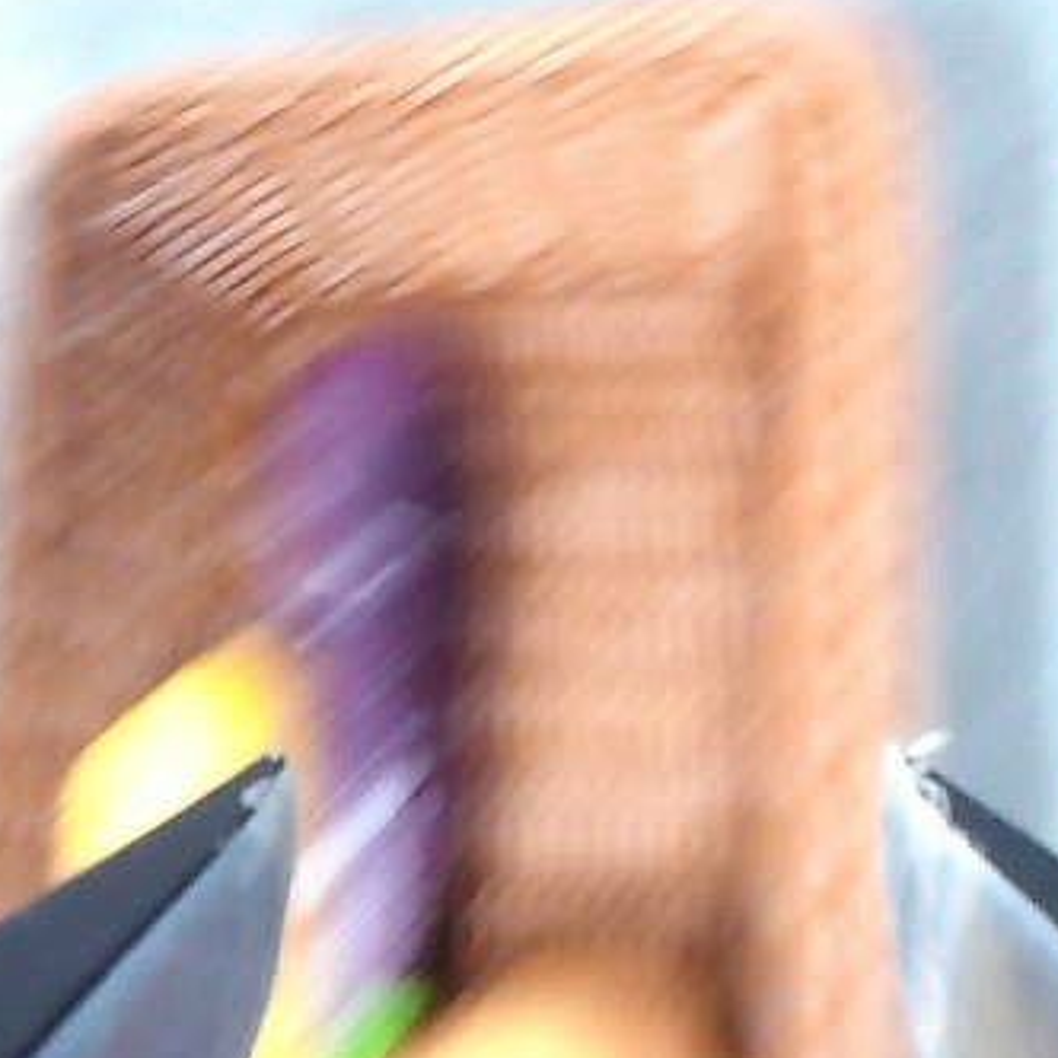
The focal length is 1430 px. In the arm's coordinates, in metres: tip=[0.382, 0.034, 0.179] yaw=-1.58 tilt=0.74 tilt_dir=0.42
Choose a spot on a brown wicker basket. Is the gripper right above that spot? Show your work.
Brown wicker basket: pixel (642, 199)
Going straight down, the gripper lands at: (840, 854)
Gap right in the image ≈ -0.042 m
Gap up in the image ≈ 0.136 m
Image right, in the arm's axes = (cos(yaw), sin(yaw)) = (cos(-1.58), sin(-1.58)) = (-0.009, -1.000)
Image up, in the arm's axes = (-sin(yaw), cos(yaw)) = (1.000, -0.009)
Move = gap right × image right + gap up × image up = -0.042 × (-0.009, -1.000) + 0.136 × (1.000, -0.009) = (0.136, 0.041) m
Goal = tip + move = (0.382, 0.034) + (0.136, 0.041) = (0.518, 0.075) m
Length of the move = √(0.136² + 0.041²) = 0.142 m
Lined up (within 0.02 m)? 0.142 ≥ 0.02, so no
